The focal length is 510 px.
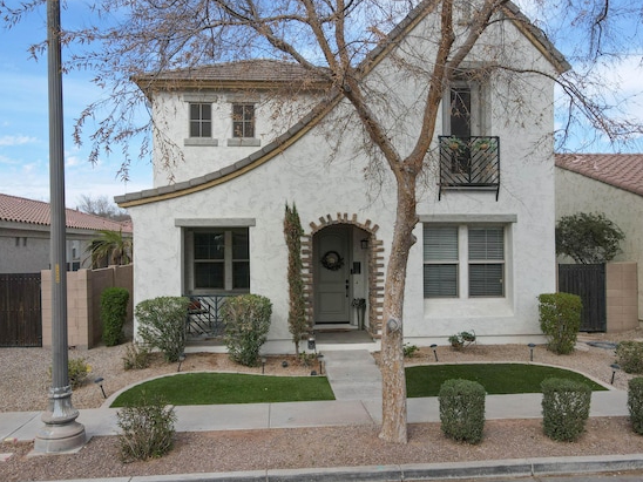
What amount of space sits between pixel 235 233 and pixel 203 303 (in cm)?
188

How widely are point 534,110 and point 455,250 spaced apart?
3.45 meters

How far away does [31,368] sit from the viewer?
9603 mm

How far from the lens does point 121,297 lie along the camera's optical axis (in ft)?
37.8

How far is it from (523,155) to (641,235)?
4.74 meters

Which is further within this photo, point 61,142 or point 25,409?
point 25,409

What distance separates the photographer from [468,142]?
10983mm

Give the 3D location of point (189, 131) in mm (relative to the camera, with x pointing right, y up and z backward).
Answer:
(-3527, 2912, -13599)

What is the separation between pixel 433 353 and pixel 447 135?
463 cm

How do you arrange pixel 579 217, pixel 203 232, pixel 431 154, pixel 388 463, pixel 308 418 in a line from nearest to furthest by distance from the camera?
pixel 388 463 → pixel 308 418 → pixel 431 154 → pixel 203 232 → pixel 579 217

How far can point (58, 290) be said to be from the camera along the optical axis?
5908mm

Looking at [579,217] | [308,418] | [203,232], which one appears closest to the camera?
[308,418]

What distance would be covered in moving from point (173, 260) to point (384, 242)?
4.33 meters

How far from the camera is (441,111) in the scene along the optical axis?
11.2 m

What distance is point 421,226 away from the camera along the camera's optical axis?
36.0 feet

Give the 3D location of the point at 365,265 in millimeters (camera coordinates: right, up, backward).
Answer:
(1019, -574, -11791)

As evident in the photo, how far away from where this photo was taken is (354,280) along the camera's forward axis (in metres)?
12.0

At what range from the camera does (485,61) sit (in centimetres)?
890

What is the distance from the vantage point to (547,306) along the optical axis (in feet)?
34.5

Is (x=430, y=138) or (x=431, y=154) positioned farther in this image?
(x=431, y=154)

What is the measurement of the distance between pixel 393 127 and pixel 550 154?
10.9 feet

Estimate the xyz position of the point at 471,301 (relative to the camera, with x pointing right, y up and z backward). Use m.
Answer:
(3.25, -1.33, -11.06)

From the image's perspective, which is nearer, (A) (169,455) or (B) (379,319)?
(A) (169,455)
